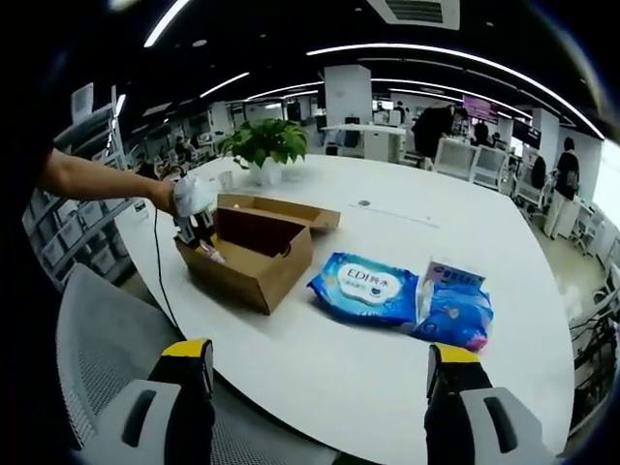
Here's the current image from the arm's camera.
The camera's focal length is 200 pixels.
camera-to-green potted plant at pixel <263, 145> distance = 27.4 inches
farther-by the blue soft plastic wipes pack at pixel <365, 288> vs the blue-and-pink soft pack at pixel <455, 308> = 3.2 inches
excess range of the point at <393, 83> relative to the white round tabletop at pixel <387, 242> = 149.0 inches
which farther the point at <372, 234> or the point at <482, 336> = The point at <372, 234>
the blue soft plastic wipes pack at pixel <365, 288> to the white round tabletop at pixel <387, 242> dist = 7.5 inches
